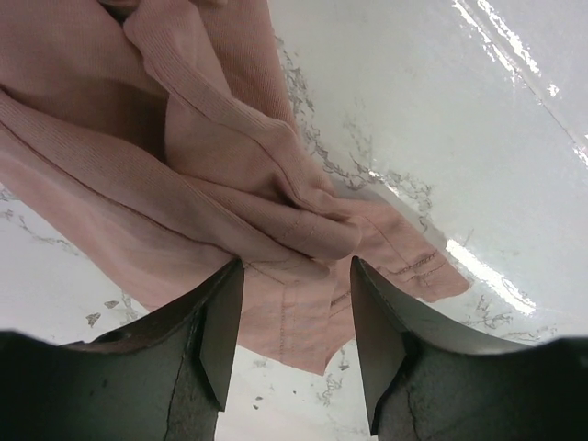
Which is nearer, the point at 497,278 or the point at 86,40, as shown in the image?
the point at 86,40

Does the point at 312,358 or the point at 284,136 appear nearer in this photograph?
the point at 284,136

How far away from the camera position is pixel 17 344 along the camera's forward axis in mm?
35

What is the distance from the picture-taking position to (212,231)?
12.5cm

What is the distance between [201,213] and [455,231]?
0.395 feet

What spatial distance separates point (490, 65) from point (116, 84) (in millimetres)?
128

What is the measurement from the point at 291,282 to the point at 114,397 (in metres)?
0.124

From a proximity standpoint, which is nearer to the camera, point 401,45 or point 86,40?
point 86,40

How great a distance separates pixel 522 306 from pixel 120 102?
8.58 inches

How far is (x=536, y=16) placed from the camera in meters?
0.122

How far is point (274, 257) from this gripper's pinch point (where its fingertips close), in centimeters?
1.1

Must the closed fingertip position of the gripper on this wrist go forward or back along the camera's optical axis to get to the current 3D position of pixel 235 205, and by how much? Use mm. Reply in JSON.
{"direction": "back", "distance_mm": 28}

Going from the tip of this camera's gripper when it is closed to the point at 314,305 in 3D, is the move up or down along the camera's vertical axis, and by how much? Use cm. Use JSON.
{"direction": "down", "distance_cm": 2.7}

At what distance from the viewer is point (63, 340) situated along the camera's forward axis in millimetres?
226

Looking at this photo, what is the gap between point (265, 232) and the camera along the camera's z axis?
132 millimetres

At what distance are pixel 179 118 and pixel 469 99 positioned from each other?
0.108 meters

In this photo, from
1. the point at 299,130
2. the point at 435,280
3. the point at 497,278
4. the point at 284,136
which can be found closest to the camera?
the point at 284,136

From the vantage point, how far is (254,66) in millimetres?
126

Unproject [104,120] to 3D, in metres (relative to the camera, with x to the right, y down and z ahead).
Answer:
(-0.058, -0.030, 0.107)

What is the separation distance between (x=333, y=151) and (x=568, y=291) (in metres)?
0.154

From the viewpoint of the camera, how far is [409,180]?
158mm

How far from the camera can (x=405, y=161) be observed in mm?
153

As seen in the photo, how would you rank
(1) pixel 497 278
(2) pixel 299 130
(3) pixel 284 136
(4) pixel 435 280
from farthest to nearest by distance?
(1) pixel 497 278
(4) pixel 435 280
(2) pixel 299 130
(3) pixel 284 136

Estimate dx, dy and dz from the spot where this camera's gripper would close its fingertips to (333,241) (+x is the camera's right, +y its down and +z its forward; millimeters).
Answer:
(15, -11, -10)

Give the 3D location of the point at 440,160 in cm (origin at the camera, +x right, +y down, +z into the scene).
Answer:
(6.0, -2.6, 15.2)

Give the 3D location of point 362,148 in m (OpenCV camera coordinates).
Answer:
(0.026, -0.031, 0.150)

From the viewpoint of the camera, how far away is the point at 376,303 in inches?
3.86
